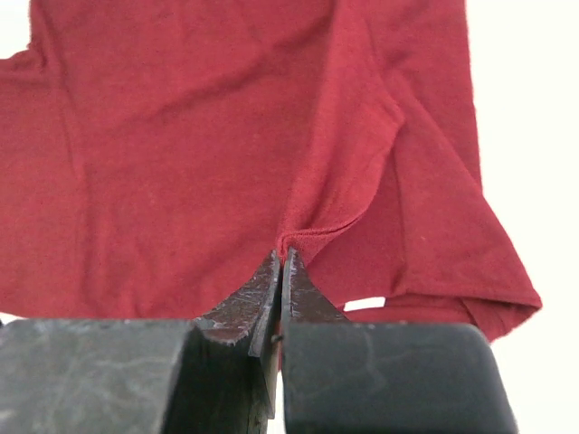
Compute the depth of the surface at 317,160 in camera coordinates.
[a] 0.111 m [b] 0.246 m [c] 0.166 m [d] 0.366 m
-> [b] 0.246 m
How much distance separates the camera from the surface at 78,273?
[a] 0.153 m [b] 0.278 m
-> [b] 0.278 m
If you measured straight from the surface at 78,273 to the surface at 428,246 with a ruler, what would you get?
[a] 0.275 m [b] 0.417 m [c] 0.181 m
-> [a] 0.275 m
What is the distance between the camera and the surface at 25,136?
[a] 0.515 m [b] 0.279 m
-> [b] 0.279 m
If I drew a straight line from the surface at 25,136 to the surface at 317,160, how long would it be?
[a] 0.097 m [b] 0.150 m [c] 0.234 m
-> [c] 0.234 m
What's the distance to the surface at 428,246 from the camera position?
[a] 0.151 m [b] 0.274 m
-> [b] 0.274 m
